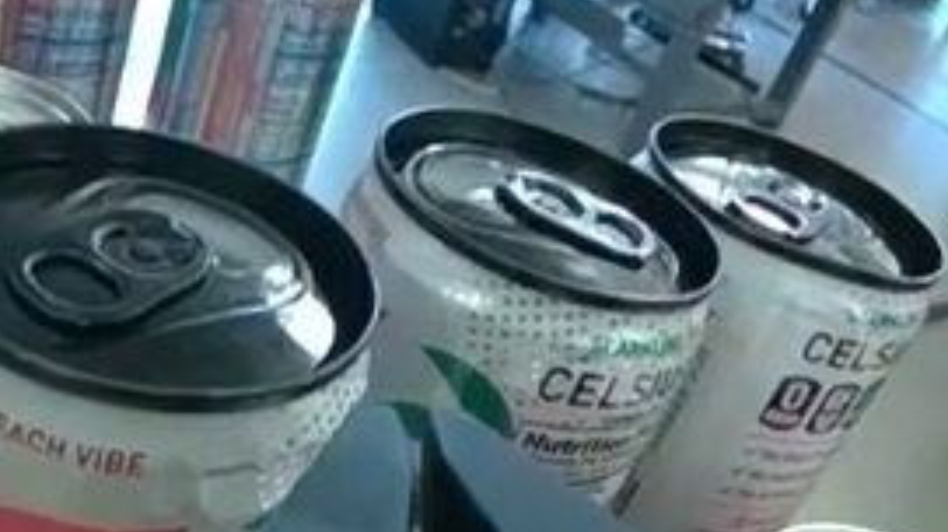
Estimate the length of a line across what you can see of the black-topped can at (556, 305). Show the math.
Real size ≈ 5.4 cm
Opposite edges: (348, 208), (693, 370)
Size in the image = √((693 - 348)² + (370 - 208)²) = 381 px
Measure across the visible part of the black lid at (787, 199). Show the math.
Real size ≈ 5.4 cm
Opposite edges: (652, 142), (945, 267)
Size in the image = √((945 - 652)² + (267 - 142)²) = 319 px
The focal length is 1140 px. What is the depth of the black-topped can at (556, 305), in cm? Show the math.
Distance from the camera = focal length × real size / size in the image = 1140 × 5.4 / 381 = 16.2 cm
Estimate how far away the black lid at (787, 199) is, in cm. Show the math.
Distance from the camera = focal length × real size / size in the image = 1140 × 5.4 / 319 = 19.3 cm
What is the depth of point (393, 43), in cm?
371.2
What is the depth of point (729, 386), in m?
0.186
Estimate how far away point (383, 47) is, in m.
3.680
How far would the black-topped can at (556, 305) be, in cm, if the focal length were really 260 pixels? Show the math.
Distance from the camera = focal length × real size / size in the image = 260 × 5.4 / 381 = 3.7 cm
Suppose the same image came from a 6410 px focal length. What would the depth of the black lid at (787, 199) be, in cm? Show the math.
Distance from the camera = focal length × real size / size in the image = 6410 × 5.4 / 319 = 108.5 cm
